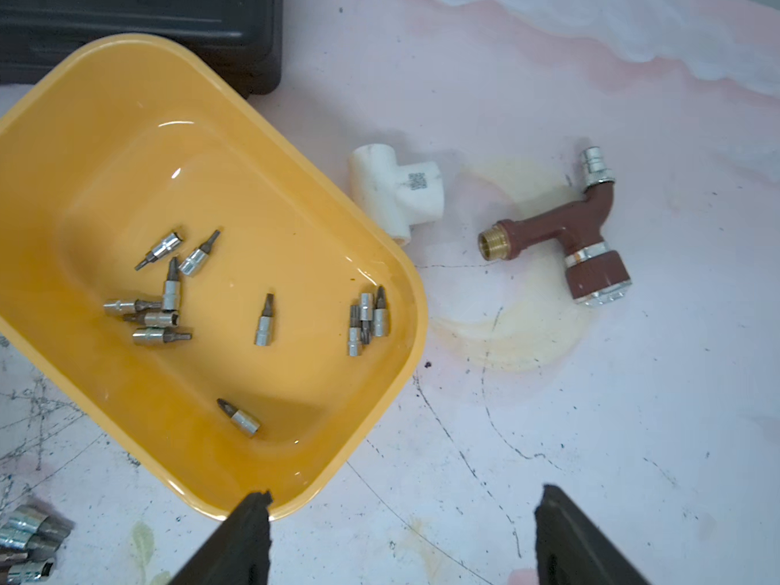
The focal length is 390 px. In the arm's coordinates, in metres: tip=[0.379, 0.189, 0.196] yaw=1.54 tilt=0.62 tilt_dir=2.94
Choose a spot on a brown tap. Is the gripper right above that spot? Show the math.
Brown tap: at (598, 278)
Spot straight below the gripper: (377, 424)
Gap right in the picture ≈ 0.148 m
Gap up in the picture ≈ 0.082 m
Picture right, in the arm's axes = (cos(yaw), sin(yaw)) = (cos(1.54), sin(1.54)) = (0.031, 1.000)
Picture up, in the arm's axes = (-sin(yaw), cos(yaw)) = (-1.000, 0.031)
Move = gap right × picture right + gap up × picture up = 0.148 × (0.031, 1.000) + 0.082 × (-1.000, 0.031) = (-0.077, 0.151) m
Goal = tip + move = (0.379, 0.189) + (-0.077, 0.151) = (0.302, 0.340) m
Distance to move = √((-0.077)² + 0.151²) = 0.169 m
Lined up (within 0.02 m)? 0.169 ≥ 0.02, so no
